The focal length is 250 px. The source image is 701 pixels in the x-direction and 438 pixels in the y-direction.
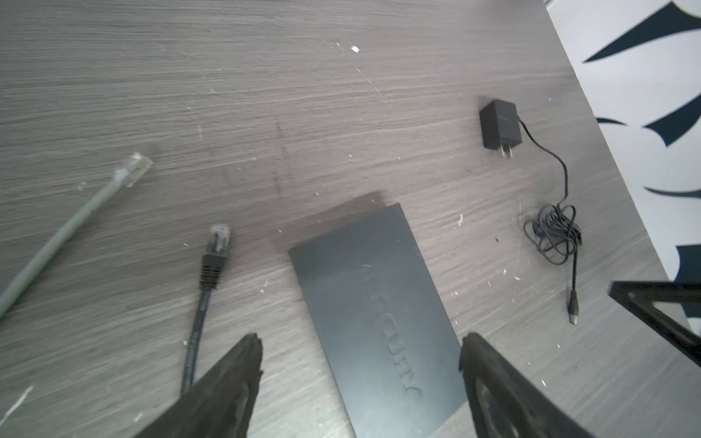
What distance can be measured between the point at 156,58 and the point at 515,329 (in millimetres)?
413

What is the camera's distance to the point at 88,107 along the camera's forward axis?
0.181m

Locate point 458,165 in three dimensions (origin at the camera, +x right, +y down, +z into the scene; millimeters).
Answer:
(115, -47, 284)

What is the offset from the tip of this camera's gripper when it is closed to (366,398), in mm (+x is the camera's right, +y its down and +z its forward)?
(6, 75, 79)

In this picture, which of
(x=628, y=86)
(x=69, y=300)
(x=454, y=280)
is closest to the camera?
(x=69, y=300)

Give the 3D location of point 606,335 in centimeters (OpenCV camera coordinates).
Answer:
(30.2, 14.4, 29.7)

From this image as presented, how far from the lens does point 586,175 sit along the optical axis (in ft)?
1.183

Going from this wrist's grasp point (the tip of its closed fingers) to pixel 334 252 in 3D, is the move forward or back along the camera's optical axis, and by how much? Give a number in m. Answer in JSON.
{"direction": "forward", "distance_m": 0.096}

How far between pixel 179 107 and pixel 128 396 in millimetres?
195

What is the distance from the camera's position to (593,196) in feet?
1.157

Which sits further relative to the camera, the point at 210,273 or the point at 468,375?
the point at 210,273

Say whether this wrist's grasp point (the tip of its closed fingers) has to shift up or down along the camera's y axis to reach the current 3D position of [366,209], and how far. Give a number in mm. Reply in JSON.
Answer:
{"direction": "up", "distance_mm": 51}

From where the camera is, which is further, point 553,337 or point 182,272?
point 553,337

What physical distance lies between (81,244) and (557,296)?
1.446 ft

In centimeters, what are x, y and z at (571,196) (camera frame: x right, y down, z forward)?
(29.2, -1.6, 33.7)

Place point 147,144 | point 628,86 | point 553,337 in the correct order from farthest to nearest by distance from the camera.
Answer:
point 628,86 > point 553,337 > point 147,144

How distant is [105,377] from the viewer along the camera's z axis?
0.152 meters

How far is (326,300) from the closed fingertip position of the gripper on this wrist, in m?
0.090

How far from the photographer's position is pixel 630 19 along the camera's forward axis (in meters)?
0.394

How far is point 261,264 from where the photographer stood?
19.4 cm

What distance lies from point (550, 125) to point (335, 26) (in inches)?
12.94

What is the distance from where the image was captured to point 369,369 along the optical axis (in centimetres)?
17.9

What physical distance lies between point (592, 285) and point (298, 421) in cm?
36.7

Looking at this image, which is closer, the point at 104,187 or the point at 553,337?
the point at 104,187

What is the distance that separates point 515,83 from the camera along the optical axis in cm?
35.7

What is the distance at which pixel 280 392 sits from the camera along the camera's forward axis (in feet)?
0.587

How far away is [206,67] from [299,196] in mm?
136
